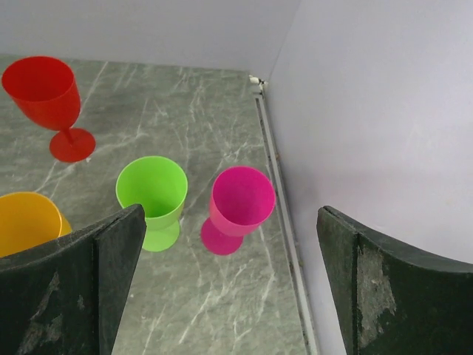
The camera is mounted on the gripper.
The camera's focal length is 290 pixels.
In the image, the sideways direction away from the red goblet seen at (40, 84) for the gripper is right.
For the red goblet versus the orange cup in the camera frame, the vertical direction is up.
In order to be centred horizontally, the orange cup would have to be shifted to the right.
